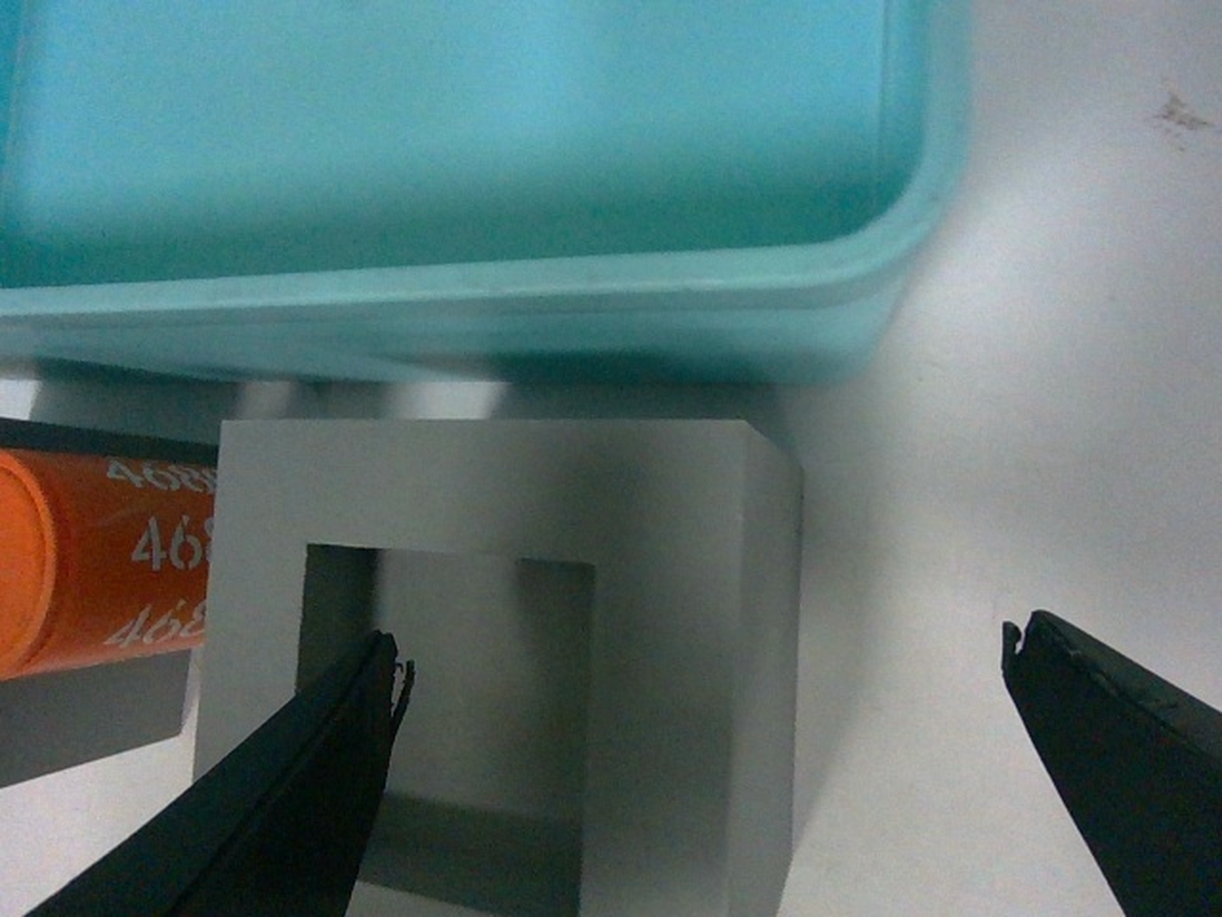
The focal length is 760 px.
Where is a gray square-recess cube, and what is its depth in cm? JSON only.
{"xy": [527, 759], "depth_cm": 12.5}
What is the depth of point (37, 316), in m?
0.121
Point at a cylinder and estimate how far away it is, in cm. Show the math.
Position in the image: (104, 535)
Endpoints: (107, 457), (107, 660)
Apparent size = 660 - 457 = 203 px
Actual size ~ 4.3 cm
Depth = focal length * actual size / apparent size = 760 * 4.3 / 203 = 16.1 cm
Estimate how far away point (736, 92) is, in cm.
18.8
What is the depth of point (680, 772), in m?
0.104
